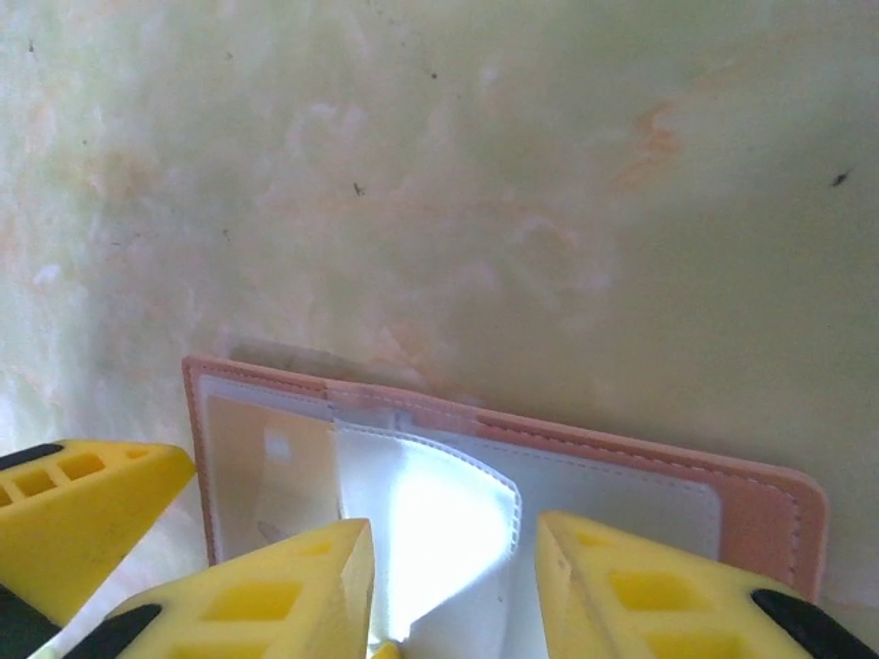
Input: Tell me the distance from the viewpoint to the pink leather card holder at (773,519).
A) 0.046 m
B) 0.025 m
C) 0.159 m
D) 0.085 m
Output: D) 0.085 m
